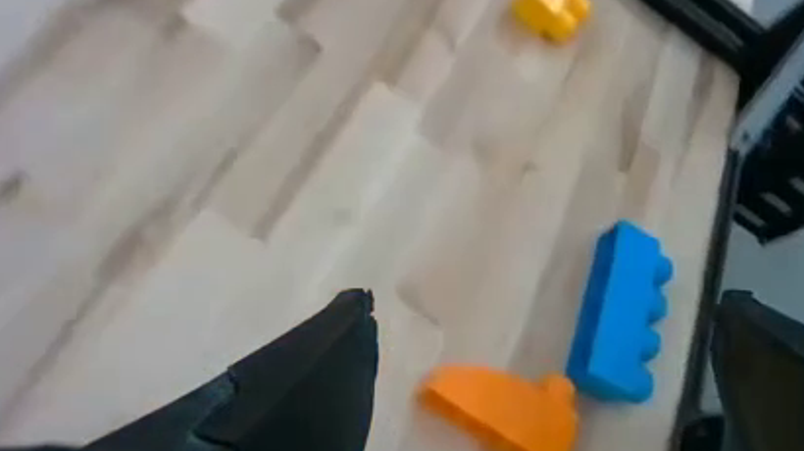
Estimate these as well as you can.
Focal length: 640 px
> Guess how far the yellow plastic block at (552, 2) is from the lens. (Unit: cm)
55.4 centimetres
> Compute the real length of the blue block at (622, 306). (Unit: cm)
13.1 centimetres
